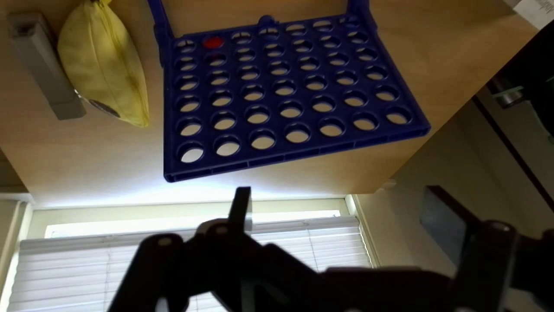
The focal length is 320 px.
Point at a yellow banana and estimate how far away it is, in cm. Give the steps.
Pixel: (104, 65)
Edge pixels: (71, 83), (137, 53)
Apparent size = sqrt((137 - 71)**2 + (83 - 53)**2) = 72 px
Physical size ~ 9.7 cm
Distance = focal length * physical size / apparent size = 320 * 9.7 / 72 = 43.1 cm
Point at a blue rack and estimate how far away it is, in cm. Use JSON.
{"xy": [297, 75], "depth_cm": 34.9}
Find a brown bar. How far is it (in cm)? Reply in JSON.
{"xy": [48, 72], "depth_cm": 41.2}
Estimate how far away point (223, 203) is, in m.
0.910
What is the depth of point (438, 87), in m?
0.640
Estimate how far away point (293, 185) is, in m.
0.892
